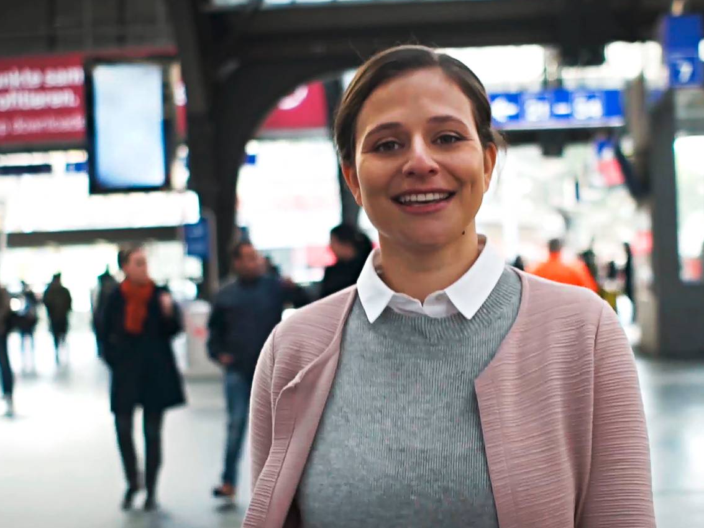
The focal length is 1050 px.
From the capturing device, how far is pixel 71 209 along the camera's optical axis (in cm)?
3691

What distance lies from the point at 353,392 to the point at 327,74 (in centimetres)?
1511

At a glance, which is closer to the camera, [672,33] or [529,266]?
[672,33]

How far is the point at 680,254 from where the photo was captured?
15242 mm

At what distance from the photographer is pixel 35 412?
488 inches

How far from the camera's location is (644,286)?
53.1 feet

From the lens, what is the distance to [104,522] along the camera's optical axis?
6.51 m

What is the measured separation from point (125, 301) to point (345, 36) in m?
9.53

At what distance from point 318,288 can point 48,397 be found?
7.73 m

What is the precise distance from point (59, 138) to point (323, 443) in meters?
18.8

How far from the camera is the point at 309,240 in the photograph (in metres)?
40.8

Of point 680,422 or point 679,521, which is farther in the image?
point 680,422

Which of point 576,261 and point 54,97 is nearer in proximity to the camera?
point 576,261

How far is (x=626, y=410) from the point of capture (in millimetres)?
1519

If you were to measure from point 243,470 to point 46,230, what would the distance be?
3058 cm

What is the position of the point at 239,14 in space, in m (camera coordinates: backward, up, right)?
(-15.46, 3.62, -1.62)

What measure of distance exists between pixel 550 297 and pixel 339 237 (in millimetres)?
5411

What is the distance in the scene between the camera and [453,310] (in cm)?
158

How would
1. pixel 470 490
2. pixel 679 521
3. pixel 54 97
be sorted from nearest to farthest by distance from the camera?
pixel 470 490 → pixel 679 521 → pixel 54 97

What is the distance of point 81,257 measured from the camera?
3825cm

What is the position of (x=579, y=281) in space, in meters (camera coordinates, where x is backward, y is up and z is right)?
(-7.92, -0.13, 1.74)

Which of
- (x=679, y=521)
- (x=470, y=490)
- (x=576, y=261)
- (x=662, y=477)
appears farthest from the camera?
(x=576, y=261)

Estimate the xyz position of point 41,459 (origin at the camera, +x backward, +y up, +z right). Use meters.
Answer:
(-9.02, -1.65, -2.62)
